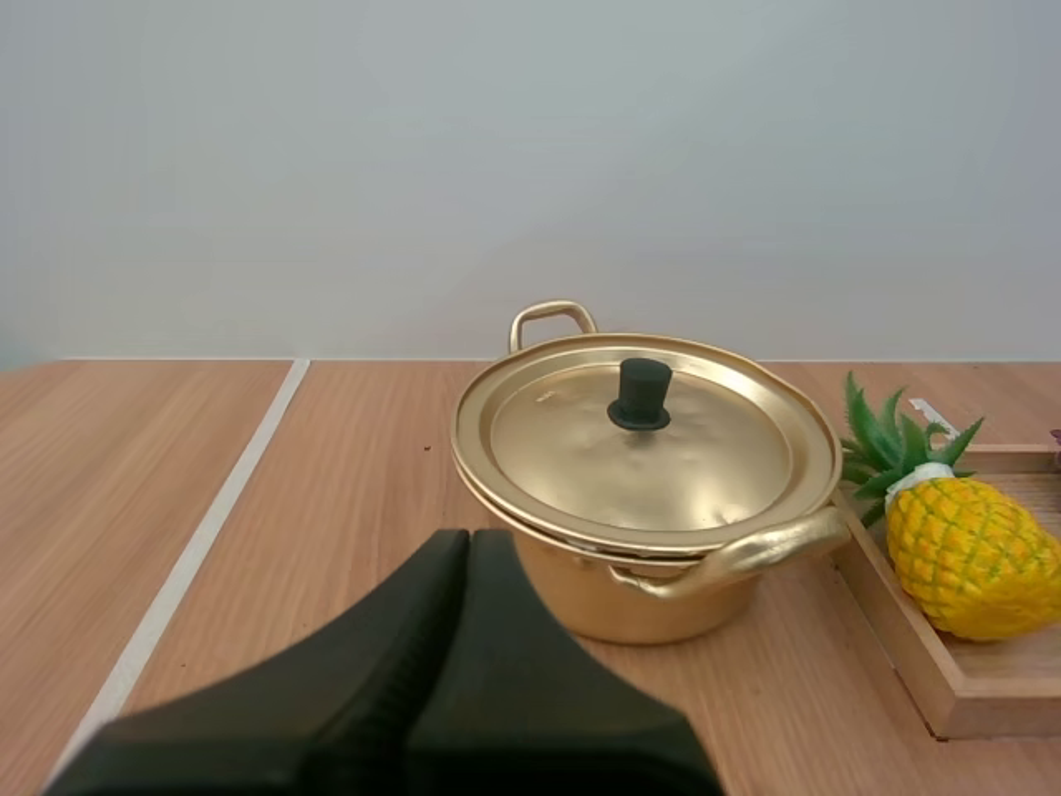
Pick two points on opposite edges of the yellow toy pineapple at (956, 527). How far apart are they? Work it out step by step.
Actual size: about 12.1 cm
Edges: (882, 412), (1025, 633)
Size in pixels = sqrt((1025 - 882)^2 + (633 - 412)^2) = 263 px
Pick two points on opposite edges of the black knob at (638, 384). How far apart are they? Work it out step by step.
Actual size: about 3.1 cm
Edges: (637, 430), (640, 359)
Size in pixels = sqrt((640 - 637)^2 + (430 - 359)^2) = 71 px
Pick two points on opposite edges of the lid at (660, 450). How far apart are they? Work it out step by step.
Actual size: about 16.2 cm
Edges: (466, 390), (823, 502)
Size in pixels = sqrt((823 - 466)^2 + (502 - 390)^2) = 374 px
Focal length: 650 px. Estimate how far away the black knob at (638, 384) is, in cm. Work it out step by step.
Depth = focal length * actual size / size in pixels = 650 * 3.1 / 71 = 28.4 cm
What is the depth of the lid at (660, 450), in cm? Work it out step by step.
Depth = focal length * actual size / size in pixels = 650 * 16.2 / 374 = 28.2 cm
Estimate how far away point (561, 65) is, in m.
0.39
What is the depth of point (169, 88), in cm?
38.9
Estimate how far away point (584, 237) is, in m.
0.45
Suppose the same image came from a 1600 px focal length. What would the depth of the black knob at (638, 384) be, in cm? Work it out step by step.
Depth = focal length * actual size / size in pixels = 1600 * 3.1 / 71 = 69.9 cm
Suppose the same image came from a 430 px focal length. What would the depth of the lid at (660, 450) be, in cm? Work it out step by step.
Depth = focal length * actual size / size in pixels = 430 * 16.2 / 374 = 18.6 cm
